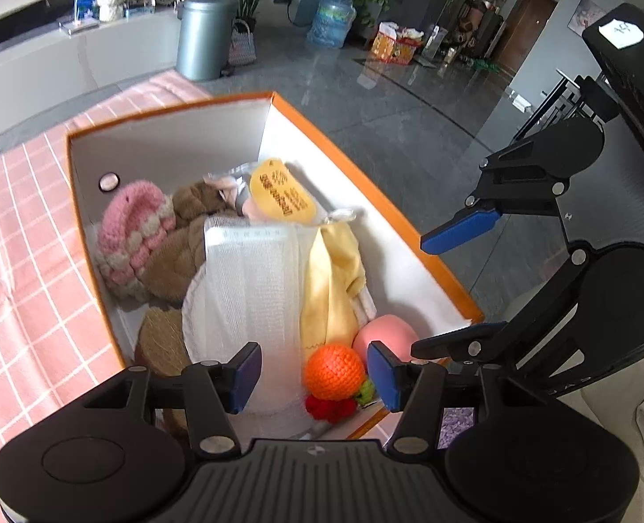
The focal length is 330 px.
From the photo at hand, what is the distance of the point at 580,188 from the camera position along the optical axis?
119 mm

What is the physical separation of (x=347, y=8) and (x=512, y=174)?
2.314m

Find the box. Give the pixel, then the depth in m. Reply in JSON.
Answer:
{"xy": [402, 236], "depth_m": 0.245}

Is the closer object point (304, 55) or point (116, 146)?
point (116, 146)

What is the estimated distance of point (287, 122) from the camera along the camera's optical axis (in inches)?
11.68

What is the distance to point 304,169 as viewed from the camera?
304mm

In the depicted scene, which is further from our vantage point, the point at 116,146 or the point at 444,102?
the point at 444,102

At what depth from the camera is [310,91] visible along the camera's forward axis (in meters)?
1.471

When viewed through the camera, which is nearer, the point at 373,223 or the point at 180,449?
the point at 180,449

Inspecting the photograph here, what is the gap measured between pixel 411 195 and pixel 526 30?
16.302 feet

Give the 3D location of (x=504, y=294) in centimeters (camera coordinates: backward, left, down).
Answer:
(-109.9, -68.4, 12.0)

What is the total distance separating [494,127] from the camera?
81.35 inches

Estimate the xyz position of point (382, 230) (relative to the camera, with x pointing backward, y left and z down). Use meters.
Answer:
(-0.257, -0.047, -0.025)

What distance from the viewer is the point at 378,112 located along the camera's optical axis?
1.536m

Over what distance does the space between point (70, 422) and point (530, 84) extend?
14.231 ft

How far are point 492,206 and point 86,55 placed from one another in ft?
4.909

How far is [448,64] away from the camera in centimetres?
290.3

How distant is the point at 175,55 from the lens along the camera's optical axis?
1.233 meters
